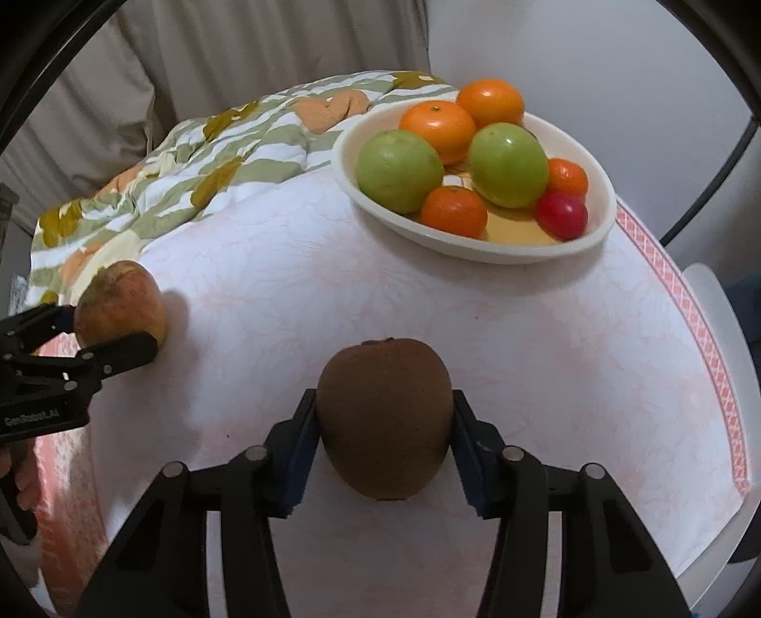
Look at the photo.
The real-world width of the brown kiwi at <384, 395> is close to 49 millimetres.
